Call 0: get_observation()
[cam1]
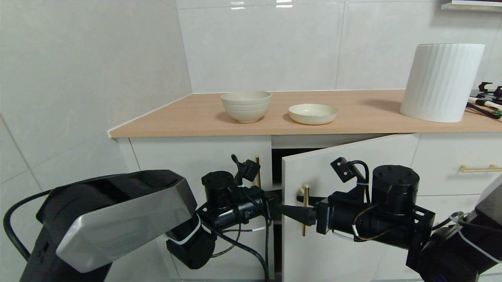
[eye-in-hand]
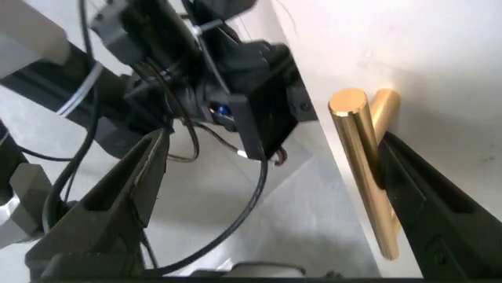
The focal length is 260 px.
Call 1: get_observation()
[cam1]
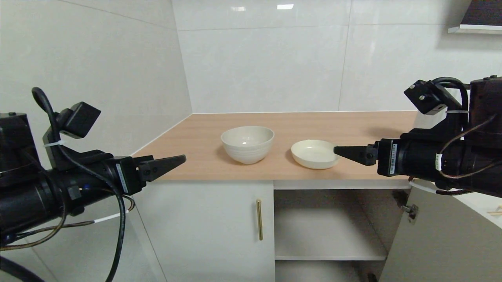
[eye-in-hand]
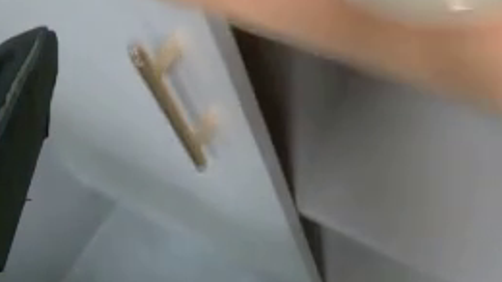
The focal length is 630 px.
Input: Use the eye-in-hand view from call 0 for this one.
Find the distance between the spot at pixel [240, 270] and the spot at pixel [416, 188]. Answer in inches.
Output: 23.6
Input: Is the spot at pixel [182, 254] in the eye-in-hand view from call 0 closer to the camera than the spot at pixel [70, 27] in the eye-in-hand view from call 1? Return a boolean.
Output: False
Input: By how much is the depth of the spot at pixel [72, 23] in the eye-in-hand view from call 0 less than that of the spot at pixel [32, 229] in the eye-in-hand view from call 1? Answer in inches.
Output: 15.5
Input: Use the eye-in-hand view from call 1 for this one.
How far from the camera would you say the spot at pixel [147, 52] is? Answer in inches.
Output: 18.8
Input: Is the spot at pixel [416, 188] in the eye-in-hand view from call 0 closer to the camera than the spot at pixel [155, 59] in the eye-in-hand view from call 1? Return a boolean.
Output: True
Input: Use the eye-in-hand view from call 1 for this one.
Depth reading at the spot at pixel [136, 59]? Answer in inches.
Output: 19.2
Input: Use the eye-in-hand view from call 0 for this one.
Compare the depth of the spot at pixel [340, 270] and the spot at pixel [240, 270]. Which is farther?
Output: spot at pixel [340, 270]
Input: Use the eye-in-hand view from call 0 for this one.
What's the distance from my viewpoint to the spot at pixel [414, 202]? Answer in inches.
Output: 3.8
